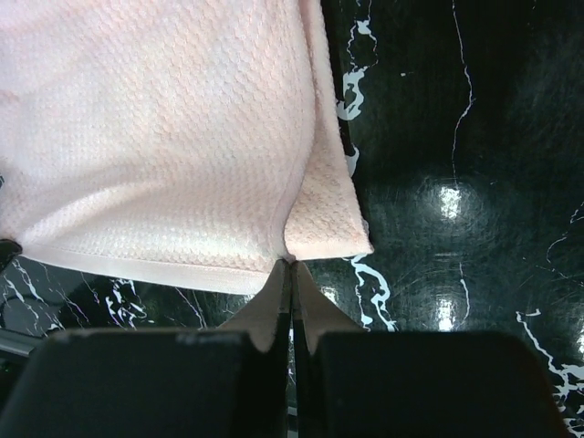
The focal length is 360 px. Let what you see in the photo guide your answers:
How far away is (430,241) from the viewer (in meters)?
0.18

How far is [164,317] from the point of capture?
0.29 meters

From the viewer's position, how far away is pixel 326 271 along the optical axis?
0.21 m

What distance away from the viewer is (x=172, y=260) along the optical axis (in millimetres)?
206

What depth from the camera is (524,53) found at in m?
0.13

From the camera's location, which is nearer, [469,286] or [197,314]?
[469,286]

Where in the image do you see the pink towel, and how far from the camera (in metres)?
(155, 128), 0.193 metres

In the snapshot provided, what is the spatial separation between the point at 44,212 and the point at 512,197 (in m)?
0.28

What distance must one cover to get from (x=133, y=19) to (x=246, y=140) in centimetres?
7.8

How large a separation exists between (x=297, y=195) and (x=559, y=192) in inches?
4.43

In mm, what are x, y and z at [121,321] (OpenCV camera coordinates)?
(-159, 90, 324)

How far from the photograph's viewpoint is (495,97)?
136 mm

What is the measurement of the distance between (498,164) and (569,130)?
0.085ft

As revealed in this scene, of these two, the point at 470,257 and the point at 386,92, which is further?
the point at 470,257

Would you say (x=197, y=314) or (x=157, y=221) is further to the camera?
(x=197, y=314)

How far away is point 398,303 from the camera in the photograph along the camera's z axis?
201 millimetres

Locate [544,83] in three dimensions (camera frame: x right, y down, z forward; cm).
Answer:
(9.1, -5.1, 12.9)

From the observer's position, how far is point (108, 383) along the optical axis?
0.102ft
